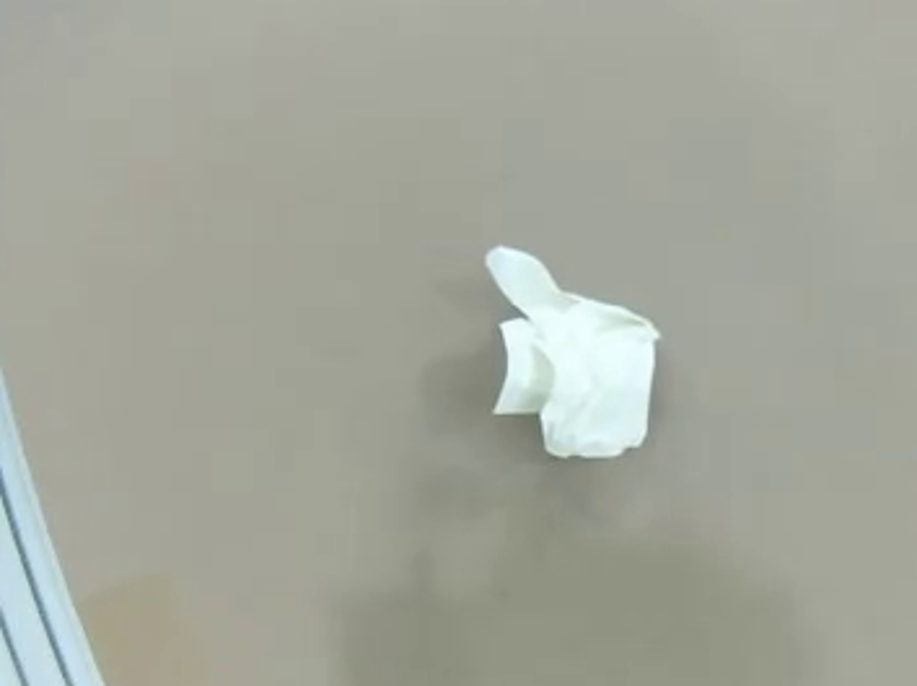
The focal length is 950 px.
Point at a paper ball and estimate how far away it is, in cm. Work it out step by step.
Position in the image: (573, 371)
Edges: (503, 353), (656, 353)
Span in pixels = 656 - 503 = 153 px
Actual span ≈ 5.1 cm
Depth = focal length × actual span / span in pixels = 950 × 5.1 / 153 = 31.7 cm
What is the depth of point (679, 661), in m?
0.325
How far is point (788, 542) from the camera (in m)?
0.328
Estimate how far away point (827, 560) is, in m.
0.328
